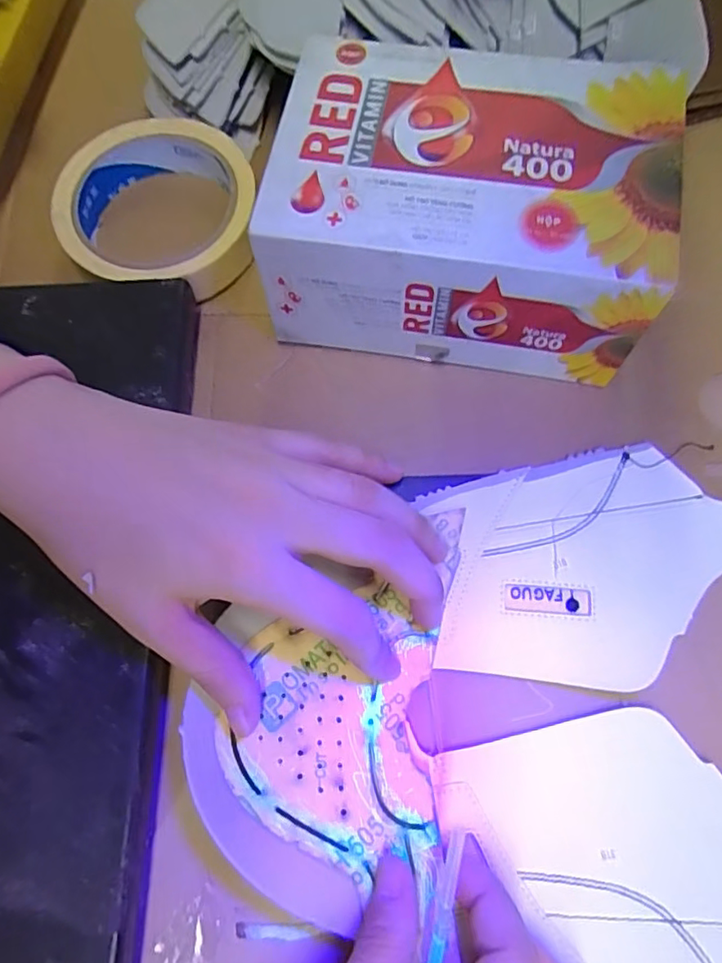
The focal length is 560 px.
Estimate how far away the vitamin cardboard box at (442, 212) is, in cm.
24.7
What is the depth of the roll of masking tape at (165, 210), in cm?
28.1
